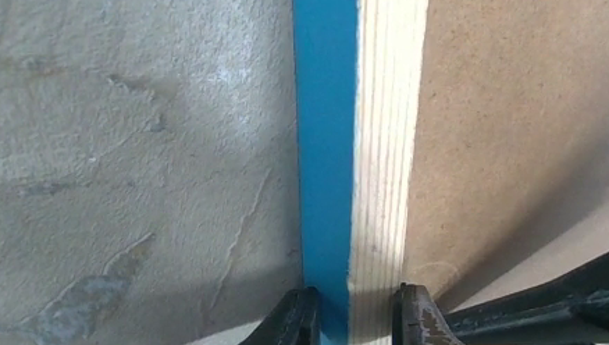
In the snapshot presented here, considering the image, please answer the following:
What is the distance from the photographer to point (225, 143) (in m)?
0.118

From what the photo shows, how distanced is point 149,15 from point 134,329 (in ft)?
0.218

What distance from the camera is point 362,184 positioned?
0.410 ft

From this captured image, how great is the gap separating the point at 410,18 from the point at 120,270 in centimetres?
7.4

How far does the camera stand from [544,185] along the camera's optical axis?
0.179m

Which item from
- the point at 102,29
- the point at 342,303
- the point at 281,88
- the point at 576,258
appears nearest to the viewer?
the point at 102,29

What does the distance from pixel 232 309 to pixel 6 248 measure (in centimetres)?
5.2

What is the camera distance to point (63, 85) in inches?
3.85

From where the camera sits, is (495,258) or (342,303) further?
(495,258)

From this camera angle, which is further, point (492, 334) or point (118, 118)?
point (492, 334)

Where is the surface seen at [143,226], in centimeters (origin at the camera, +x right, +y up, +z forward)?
(-3.0, -1.0, 11.8)

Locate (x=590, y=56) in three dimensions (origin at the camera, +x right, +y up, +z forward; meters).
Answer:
(0.079, 0.032, 0.157)

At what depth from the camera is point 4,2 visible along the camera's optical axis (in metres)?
0.088

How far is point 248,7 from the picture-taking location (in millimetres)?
106

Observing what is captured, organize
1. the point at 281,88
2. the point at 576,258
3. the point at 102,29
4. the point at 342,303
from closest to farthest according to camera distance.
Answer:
1. the point at 102,29
2. the point at 281,88
3. the point at 342,303
4. the point at 576,258

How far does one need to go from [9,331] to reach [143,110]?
0.048m

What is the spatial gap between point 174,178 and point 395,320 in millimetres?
60

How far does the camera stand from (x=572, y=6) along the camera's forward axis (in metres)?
0.142

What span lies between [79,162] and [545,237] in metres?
0.154

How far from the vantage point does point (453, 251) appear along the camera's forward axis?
0.170m

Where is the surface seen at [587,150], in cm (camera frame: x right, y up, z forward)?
(9.2, 0.7, 18.3)

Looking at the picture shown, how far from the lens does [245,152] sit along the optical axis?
0.121 m
